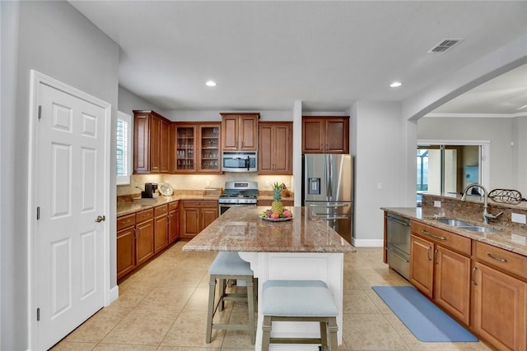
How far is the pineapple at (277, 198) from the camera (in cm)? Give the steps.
Endpoints: (278, 183), (277, 214)
Physical span ≈ 31.3 cm
Span in the image = √((278 − 277)² + (214 − 183)²) = 31 px
Focal length ≈ 250 px
Depth = focal length × physical span / span in the image = 250 × 31.3 / 31 = 252.4 cm
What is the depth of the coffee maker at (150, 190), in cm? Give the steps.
Endpoints: (141, 191), (156, 191)
Physical span ≈ 26.3 cm
Span in the image = 156 − 141 = 15 px
Depth = focal length × physical span / span in the image = 250 × 26.3 / 15 = 438.3 cm
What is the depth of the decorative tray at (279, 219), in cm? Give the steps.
Endpoints: (261, 218), (292, 219)
Physical span ≈ 30.7 cm
Span in the image = √((292 − 261)² + (219 − 218)²) = 31 px
Depth = focal length × physical span / span in the image = 250 × 30.7 / 31 = 247.6 cm
